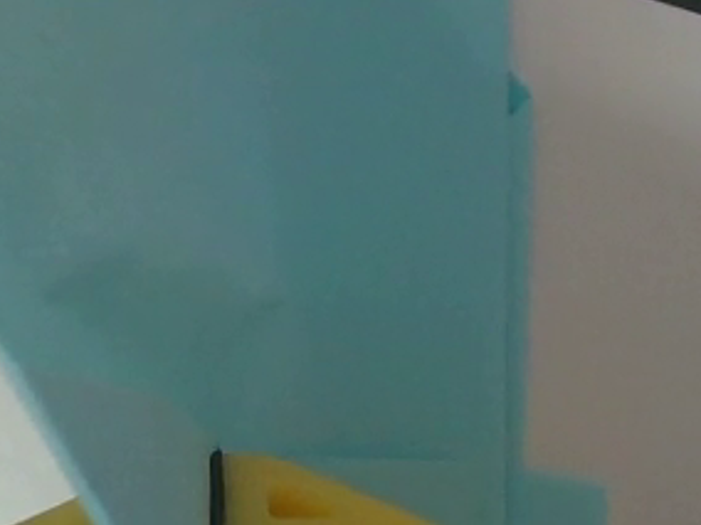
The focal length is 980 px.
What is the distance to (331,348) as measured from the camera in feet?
0.348

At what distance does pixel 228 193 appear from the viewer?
110 mm

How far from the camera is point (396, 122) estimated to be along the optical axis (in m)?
0.107

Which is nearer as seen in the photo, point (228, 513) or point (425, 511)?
point (228, 513)

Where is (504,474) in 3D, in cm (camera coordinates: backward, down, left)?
(-10.6, 2.1, -1.5)

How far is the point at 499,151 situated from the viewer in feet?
0.350

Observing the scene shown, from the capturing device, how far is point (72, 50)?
0.113 metres

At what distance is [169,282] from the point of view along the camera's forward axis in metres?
0.110

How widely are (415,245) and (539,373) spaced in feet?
0.060

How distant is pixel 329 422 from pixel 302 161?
0.028m

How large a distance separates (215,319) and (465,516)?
33mm

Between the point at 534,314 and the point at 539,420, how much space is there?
0.011 metres

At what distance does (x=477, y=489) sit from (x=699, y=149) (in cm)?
4.1

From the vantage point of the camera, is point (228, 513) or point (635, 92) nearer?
point (228, 513)

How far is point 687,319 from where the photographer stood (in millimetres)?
106

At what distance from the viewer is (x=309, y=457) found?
105 millimetres

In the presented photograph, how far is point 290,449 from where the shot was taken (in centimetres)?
10.5

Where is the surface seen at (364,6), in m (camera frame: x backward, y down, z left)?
(-0.108, -0.029, -0.002)

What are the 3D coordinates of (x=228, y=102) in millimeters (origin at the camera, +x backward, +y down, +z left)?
(-110, -18, 14)

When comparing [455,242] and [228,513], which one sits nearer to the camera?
[228,513]
